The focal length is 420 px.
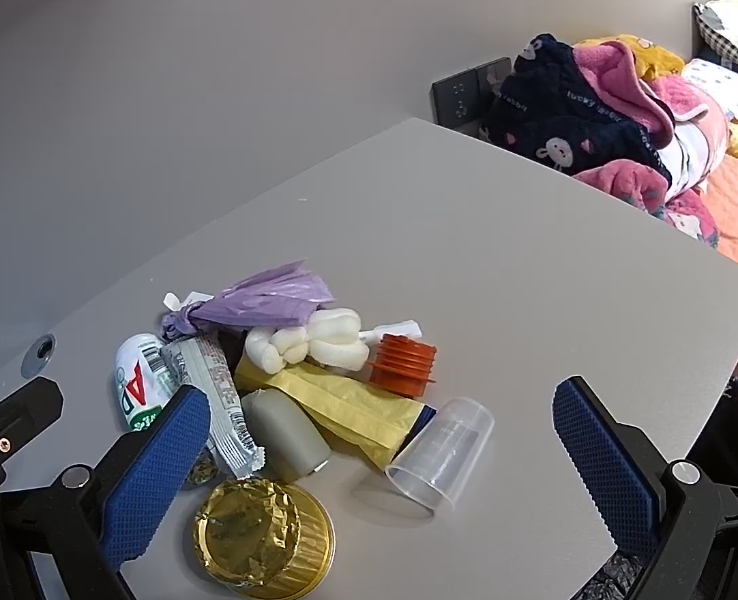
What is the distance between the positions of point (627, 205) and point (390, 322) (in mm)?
255

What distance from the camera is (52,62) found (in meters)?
0.268

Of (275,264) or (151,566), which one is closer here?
(151,566)

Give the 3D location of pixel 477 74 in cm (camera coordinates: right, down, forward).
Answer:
(16.6, -34.7, 56.5)

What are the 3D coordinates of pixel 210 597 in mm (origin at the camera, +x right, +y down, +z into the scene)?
(-98, 184, 195)

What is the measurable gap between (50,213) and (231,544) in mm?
384

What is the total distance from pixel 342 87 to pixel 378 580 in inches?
19.85

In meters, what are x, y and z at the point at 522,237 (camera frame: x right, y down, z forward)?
(0.133, -0.053, 0.344)

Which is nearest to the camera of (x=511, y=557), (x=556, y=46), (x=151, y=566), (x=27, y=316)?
(x=511, y=557)

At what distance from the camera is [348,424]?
0.781ft

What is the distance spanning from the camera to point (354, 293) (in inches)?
13.59

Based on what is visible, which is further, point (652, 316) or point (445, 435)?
point (652, 316)

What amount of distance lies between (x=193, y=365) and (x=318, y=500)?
0.388ft

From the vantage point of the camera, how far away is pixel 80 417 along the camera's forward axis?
12.15 inches

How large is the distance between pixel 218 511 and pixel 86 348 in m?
0.281

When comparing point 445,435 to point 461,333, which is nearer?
point 445,435

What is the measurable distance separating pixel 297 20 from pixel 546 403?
45.1 centimetres

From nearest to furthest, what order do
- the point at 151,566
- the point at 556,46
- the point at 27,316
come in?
the point at 151,566, the point at 27,316, the point at 556,46

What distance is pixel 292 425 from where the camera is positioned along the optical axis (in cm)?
23.4

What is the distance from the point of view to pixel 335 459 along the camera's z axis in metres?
0.249

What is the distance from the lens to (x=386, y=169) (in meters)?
0.470

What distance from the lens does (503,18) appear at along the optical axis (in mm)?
536

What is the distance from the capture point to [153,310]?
0.389 m
